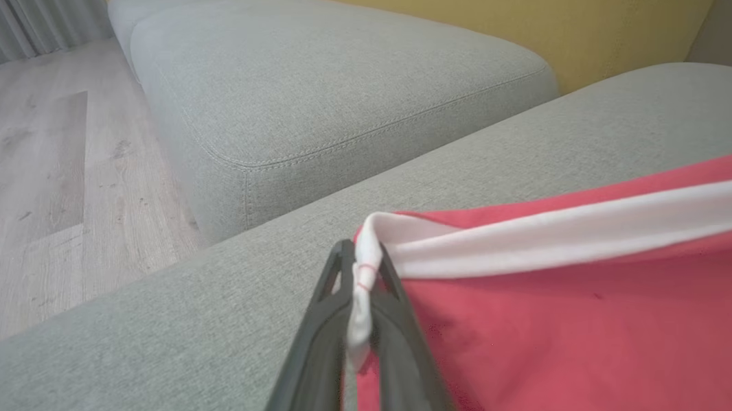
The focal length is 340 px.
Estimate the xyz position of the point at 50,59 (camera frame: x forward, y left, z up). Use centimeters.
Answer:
(219.1, 215.9, 100.8)

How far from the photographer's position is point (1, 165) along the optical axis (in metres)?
1.06

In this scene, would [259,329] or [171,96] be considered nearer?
[259,329]

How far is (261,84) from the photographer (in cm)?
43.4

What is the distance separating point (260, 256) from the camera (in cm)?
18.0

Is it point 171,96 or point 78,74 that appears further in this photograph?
point 78,74

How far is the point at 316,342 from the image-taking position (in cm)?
6.7

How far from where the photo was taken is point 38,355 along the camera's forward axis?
0.457 feet

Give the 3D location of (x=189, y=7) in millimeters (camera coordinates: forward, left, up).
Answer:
(939, 495, 559)

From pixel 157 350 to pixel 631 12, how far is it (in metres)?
0.69

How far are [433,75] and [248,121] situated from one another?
0.24m

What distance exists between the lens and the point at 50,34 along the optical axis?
2.36 m

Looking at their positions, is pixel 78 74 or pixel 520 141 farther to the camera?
pixel 78 74

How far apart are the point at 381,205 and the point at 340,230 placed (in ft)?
0.11

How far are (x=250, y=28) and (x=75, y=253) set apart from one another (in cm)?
63.3

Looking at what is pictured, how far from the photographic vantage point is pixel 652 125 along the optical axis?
0.860 feet

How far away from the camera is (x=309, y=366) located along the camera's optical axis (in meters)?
0.06
